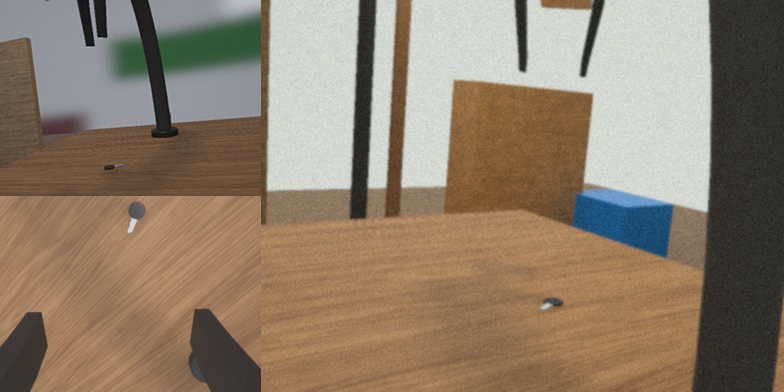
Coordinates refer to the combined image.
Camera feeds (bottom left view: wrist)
which way to nudge the arm for the key, left or right

right

Depth reading at the key? Write numbers in words.

thirty-four centimetres

